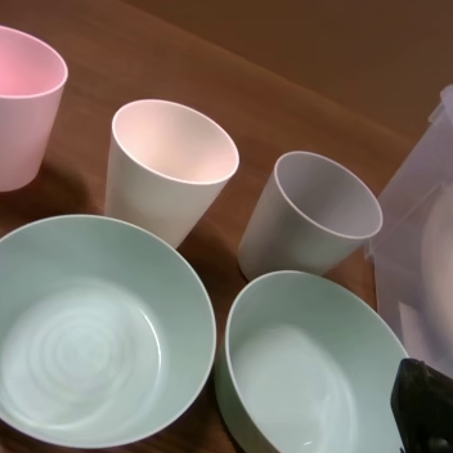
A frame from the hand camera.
### Panning which way, right or left, would bring the bowl at (84, 314) through the centre of the view before it exits?
Left.

### Which side border of the image, left or right, has less space between it and the bowl at (84, 314)?
Left.

